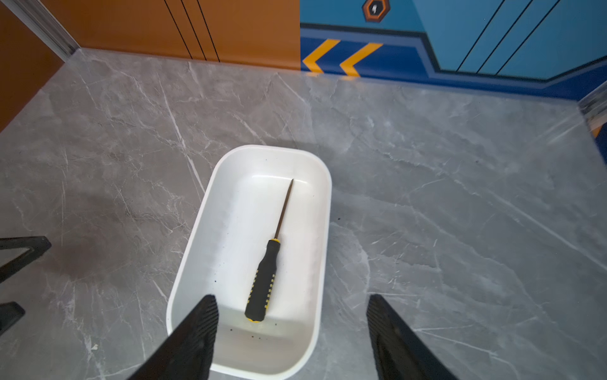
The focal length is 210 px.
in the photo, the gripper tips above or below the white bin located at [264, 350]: Above.
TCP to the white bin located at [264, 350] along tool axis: 81 mm.
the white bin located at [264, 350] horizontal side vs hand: Left.
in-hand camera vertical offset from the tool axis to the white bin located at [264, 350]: 189 mm down.
